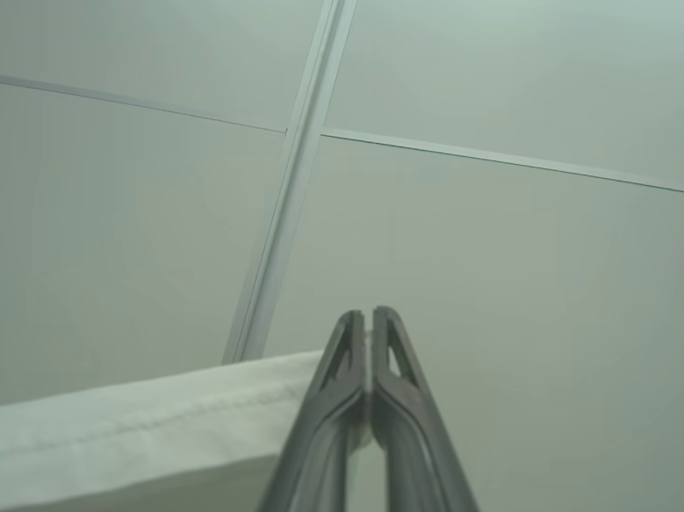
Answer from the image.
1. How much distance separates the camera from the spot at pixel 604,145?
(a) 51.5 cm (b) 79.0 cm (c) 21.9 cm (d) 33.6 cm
b
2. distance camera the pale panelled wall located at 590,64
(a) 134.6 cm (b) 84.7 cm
b
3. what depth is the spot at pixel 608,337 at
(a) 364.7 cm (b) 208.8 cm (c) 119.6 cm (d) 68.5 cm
d
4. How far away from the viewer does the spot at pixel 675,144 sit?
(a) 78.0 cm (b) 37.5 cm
a
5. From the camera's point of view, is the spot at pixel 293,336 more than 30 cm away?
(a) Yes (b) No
a
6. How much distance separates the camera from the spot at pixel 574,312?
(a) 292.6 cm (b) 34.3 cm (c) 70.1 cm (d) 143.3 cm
c
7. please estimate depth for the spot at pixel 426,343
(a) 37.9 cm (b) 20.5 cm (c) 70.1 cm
c
